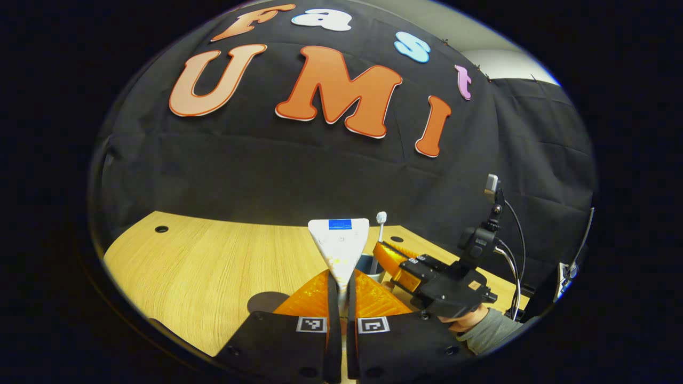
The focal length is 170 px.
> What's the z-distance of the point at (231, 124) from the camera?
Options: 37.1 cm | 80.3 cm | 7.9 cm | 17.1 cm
37.1 cm
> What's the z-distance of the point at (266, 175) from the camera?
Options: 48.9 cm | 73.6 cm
48.9 cm
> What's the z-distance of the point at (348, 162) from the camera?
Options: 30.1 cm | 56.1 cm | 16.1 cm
56.1 cm
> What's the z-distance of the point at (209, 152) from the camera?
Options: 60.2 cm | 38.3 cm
38.3 cm
